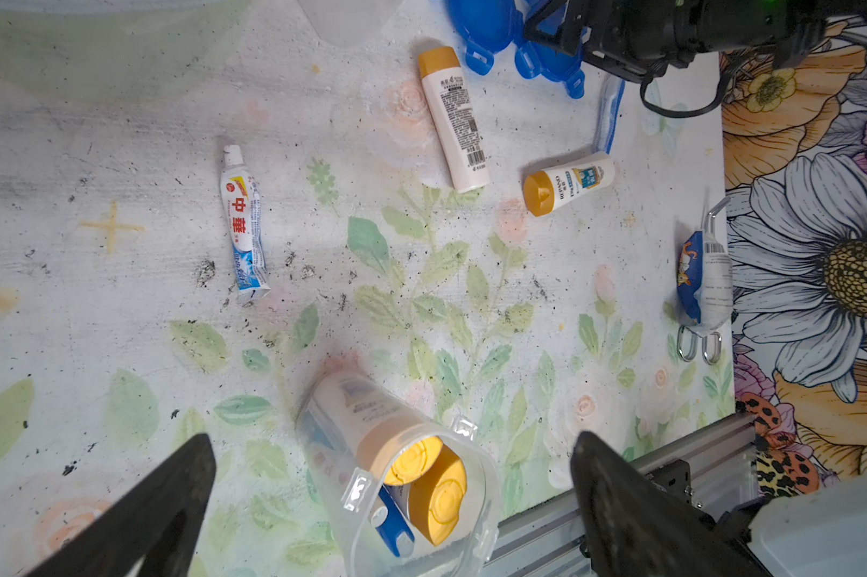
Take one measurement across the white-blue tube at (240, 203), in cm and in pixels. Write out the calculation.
Real size ≈ 9.6 cm
Edges: (230, 144), (257, 291)
Apparent size = sqrt((257 - 230)^2 + (291 - 144)^2) = 149 px
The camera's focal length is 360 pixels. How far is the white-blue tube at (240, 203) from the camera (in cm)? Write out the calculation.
Distance from the camera = focal length * real size / apparent size = 360 * 9.6 / 149 = 23.2 cm
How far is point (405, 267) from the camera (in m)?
0.318
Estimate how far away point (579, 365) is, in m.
0.413
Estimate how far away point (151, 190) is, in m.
0.237
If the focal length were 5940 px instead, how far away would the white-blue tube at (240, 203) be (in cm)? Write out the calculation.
Distance from the camera = focal length * real size / apparent size = 5940 * 9.6 / 149 = 382.7 cm
